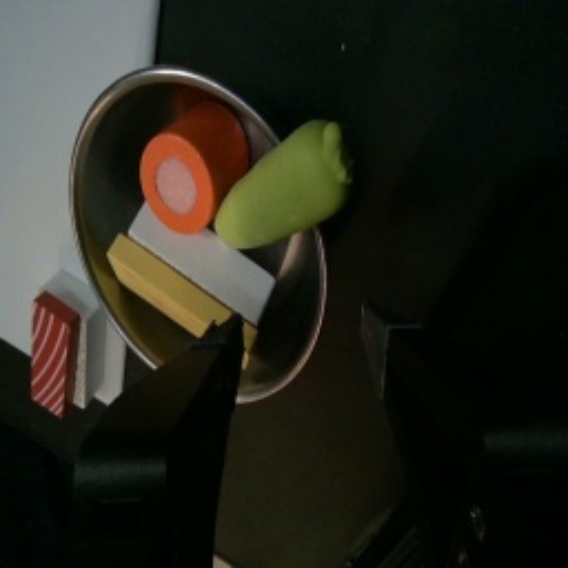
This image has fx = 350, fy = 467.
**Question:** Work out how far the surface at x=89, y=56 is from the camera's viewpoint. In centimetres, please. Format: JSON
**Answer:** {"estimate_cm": 16.8}

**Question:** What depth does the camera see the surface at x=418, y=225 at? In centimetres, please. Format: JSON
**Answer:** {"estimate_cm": 16.4}

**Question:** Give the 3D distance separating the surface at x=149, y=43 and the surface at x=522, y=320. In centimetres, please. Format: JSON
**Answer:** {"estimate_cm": 19.7}

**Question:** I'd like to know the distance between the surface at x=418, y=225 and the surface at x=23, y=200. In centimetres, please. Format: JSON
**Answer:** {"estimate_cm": 23.6}

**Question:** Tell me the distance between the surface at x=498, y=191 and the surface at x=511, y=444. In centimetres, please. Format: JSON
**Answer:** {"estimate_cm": 10.5}

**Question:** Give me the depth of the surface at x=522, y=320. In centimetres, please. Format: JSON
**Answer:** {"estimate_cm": 16.0}

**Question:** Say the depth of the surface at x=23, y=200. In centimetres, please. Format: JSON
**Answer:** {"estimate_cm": 21.9}

